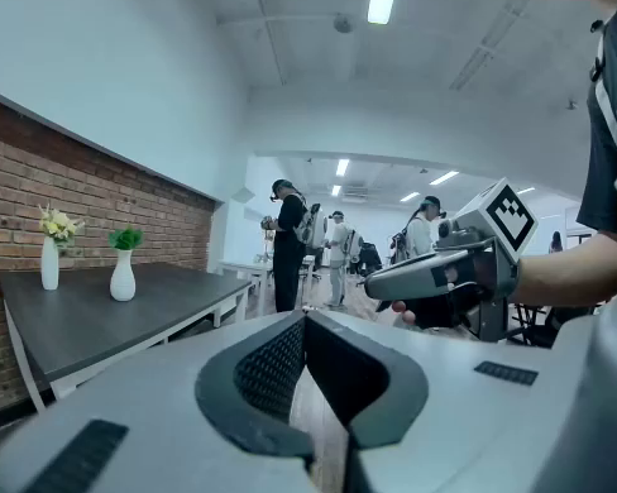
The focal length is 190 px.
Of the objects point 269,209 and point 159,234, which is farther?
point 269,209

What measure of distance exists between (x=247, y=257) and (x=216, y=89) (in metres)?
2.163

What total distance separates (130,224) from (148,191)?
0.933ft

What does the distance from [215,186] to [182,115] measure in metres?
0.808

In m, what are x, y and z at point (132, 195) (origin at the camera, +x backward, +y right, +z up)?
(-0.995, -1.218, 0.315)

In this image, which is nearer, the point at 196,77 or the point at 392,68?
the point at 196,77

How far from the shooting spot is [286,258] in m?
1.973

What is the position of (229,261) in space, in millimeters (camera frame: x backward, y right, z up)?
(-2156, -926, -185)

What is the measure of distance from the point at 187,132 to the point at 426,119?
268.6cm

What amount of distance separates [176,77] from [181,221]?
124.2 centimetres

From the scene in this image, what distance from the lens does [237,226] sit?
2.313 metres

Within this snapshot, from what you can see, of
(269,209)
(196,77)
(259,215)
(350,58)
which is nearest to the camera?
(196,77)

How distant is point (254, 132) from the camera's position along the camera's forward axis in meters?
2.106

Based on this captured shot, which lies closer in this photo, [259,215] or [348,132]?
[348,132]

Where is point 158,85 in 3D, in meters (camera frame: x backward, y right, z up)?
(-0.808, -1.036, 1.067)

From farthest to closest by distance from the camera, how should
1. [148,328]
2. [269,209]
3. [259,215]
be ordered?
[269,209], [259,215], [148,328]

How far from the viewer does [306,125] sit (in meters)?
2.036

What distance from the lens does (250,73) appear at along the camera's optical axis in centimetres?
186.2

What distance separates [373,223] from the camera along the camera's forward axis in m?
5.368

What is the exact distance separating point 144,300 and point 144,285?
8.85 inches

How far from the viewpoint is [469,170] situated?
1857 millimetres

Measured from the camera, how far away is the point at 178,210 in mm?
1510

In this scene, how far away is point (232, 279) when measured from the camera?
129.2 cm
